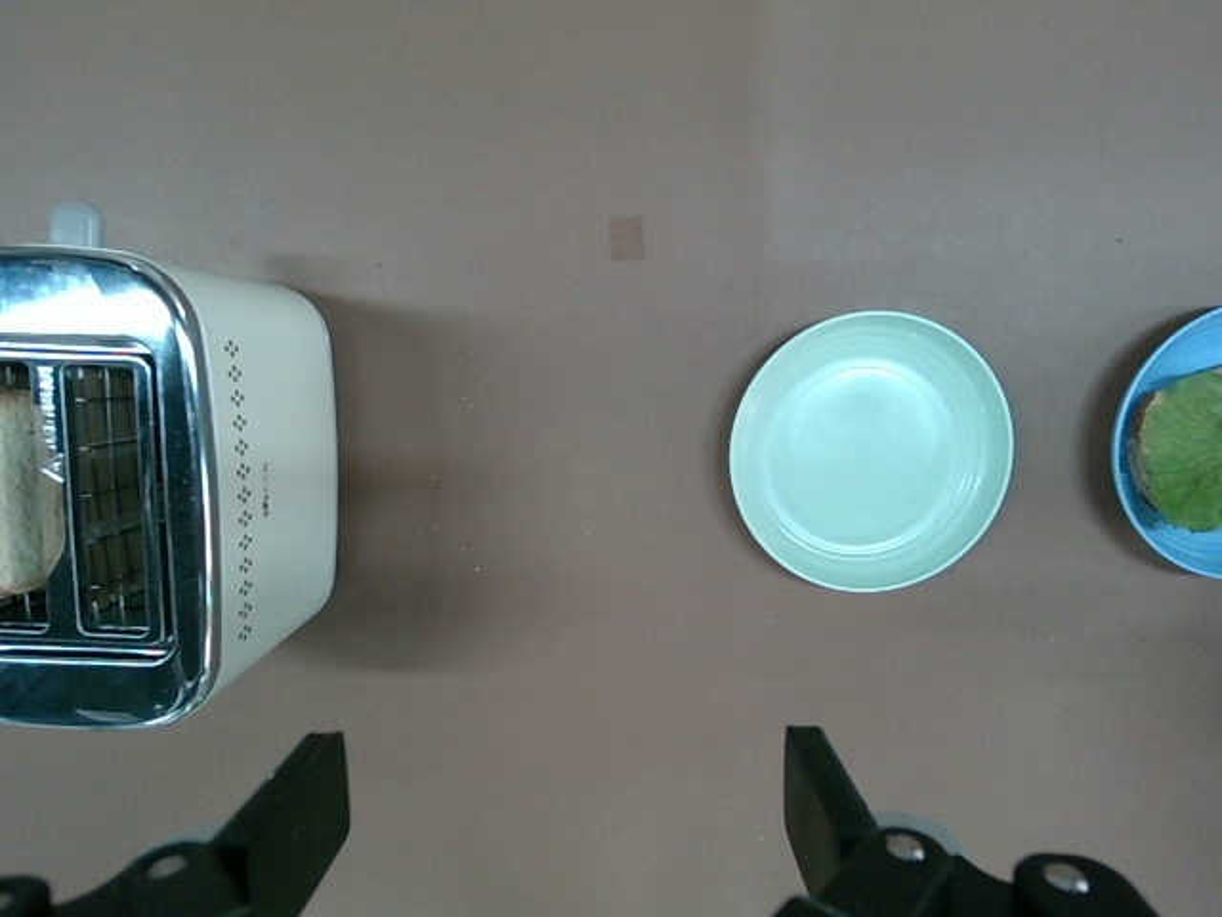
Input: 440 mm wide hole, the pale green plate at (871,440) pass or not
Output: Yes
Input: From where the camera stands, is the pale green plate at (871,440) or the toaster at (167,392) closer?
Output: The nearer one is the toaster.
